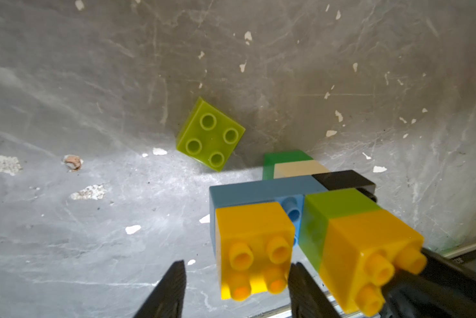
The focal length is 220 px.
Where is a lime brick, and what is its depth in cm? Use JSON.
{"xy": [209, 135], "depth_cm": 13.0}
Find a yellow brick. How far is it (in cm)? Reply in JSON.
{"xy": [254, 233], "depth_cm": 8.7}
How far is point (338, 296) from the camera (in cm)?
9.4
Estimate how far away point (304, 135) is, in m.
0.169
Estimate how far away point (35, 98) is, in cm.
11.7
